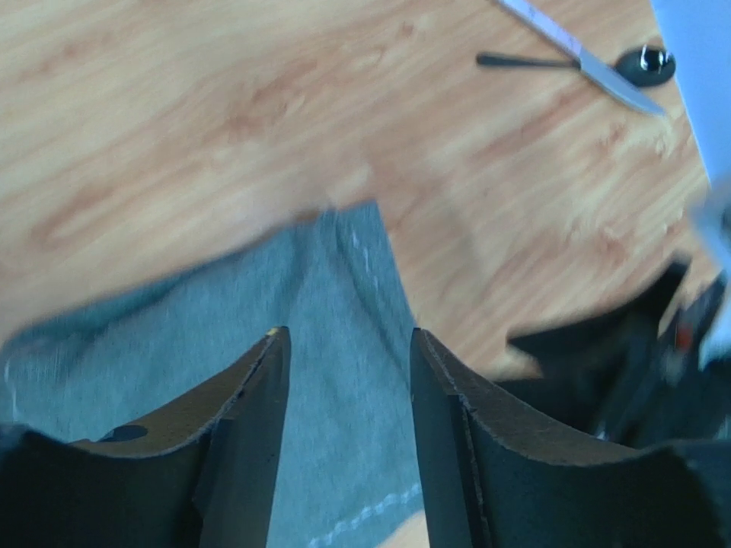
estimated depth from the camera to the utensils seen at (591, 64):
43.9 centimeters
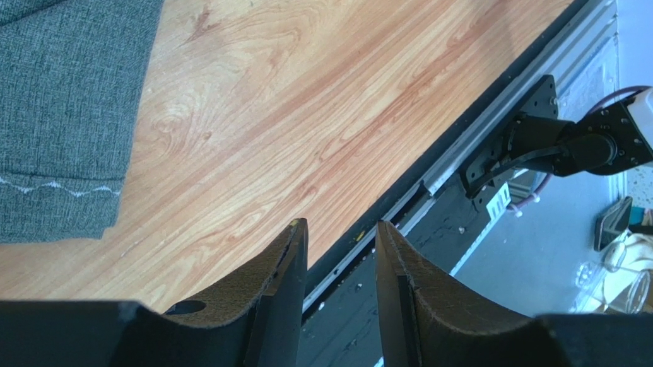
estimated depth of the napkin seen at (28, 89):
19.1 centimeters
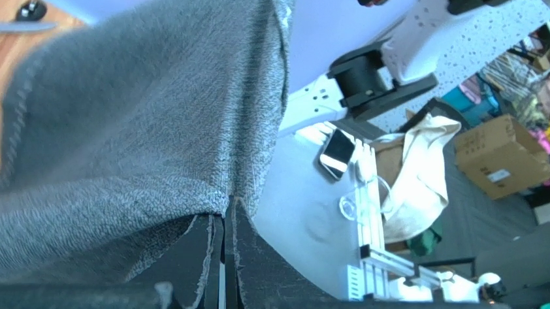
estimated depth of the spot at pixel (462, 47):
253.3 centimeters
